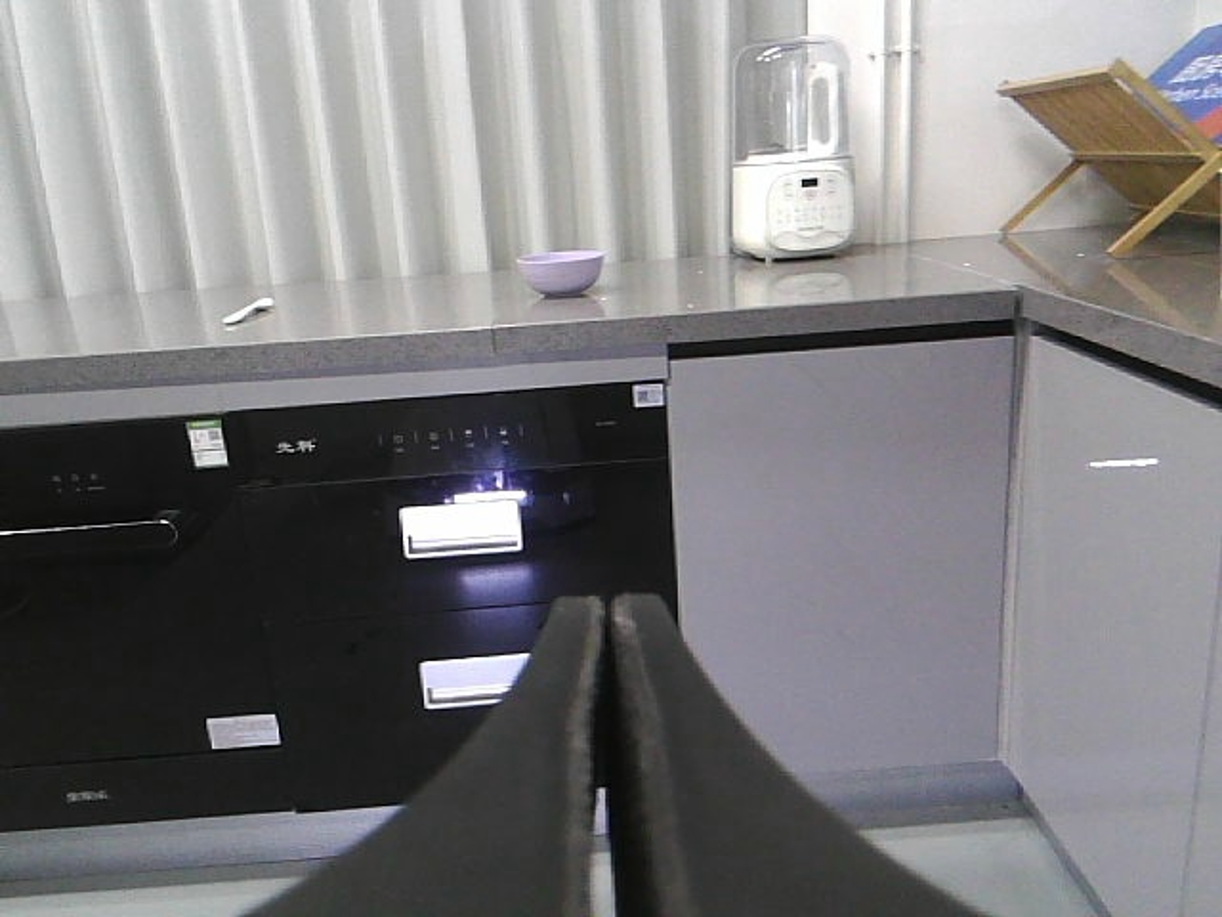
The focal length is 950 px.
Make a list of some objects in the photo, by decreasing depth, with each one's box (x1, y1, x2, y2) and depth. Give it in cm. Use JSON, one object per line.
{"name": "white blender", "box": [731, 36, 853, 260], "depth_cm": 157.9}
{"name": "wooden dish rack", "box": [997, 59, 1222, 256], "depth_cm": 146.2}
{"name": "lavender bowl", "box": [517, 250, 603, 296], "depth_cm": 137.3}
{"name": "black oven", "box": [0, 382, 676, 829], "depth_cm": 132.5}
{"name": "gray cabinet", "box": [668, 338, 1012, 779], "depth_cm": 131.1}
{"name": "gray cabinet", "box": [1006, 338, 1222, 917], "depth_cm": 105.1}

